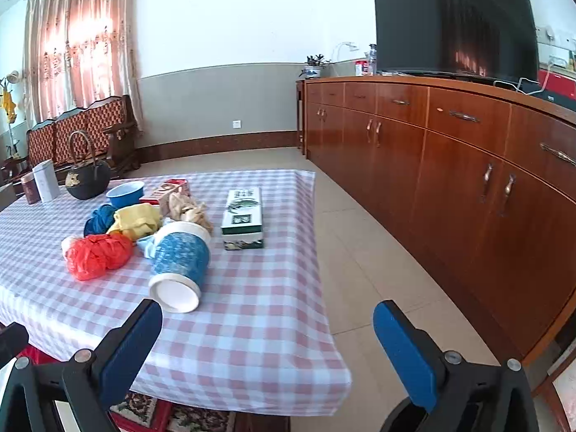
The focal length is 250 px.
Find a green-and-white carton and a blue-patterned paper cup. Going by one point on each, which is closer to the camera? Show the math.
Green-and-white carton: pixel (242, 216), depth ≈ 35.0 cm
Blue-patterned paper cup: pixel (180, 261), depth ≈ 24.1 cm
Comparison: 24.1 < 35.0
Closer: blue-patterned paper cup
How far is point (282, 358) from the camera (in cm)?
19.9
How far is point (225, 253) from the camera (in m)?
0.341
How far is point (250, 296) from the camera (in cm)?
26.8
